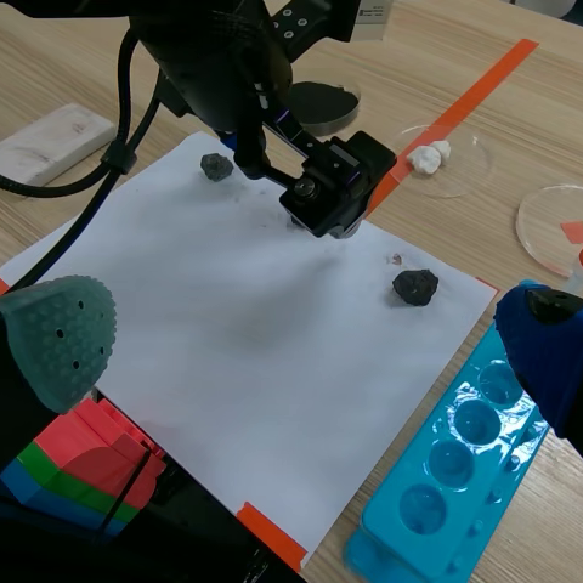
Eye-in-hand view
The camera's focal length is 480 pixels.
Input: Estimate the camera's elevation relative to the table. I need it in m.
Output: 0.281
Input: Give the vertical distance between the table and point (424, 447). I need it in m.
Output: 0.026
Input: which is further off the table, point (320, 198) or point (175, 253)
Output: point (320, 198)
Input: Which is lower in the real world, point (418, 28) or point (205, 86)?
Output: point (418, 28)
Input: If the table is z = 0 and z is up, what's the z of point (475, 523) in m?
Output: 0.020
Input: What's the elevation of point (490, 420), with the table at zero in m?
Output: 0.025
